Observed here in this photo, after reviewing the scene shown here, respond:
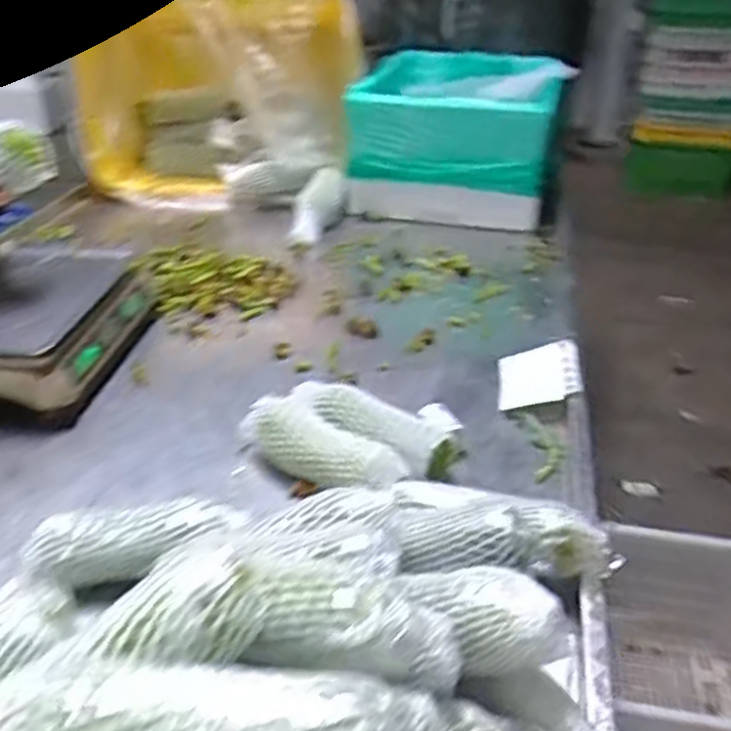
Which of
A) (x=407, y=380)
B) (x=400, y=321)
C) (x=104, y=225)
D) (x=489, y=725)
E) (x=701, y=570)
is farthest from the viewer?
(x=104, y=225)

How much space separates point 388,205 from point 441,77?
296 millimetres

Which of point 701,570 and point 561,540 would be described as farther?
point 701,570

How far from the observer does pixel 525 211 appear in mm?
1511

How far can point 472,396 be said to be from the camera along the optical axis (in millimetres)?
1020

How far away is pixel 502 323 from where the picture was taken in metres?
1.195

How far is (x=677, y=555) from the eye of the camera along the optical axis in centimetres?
143.8

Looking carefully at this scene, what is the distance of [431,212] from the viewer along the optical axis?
1.604 metres

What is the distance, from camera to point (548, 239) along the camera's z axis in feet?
4.770

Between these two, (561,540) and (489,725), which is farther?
(561,540)

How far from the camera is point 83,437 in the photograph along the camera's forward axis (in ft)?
3.112

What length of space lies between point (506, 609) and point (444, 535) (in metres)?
0.155

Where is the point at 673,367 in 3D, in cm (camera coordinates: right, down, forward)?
(97.7, 0.8, 237.5)

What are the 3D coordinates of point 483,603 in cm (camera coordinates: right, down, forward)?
(8.7, 17.6, 55.5)

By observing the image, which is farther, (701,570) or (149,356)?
(701,570)

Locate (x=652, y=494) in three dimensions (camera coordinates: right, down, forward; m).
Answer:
(0.759, 0.343, 1.983)

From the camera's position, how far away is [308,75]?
5.169 feet

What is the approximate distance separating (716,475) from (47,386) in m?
1.738

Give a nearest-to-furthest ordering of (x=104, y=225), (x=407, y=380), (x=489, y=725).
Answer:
1. (x=489, y=725)
2. (x=407, y=380)
3. (x=104, y=225)

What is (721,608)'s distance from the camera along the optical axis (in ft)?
4.741

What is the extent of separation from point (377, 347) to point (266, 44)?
2.613ft

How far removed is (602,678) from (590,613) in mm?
69

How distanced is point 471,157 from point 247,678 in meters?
1.277
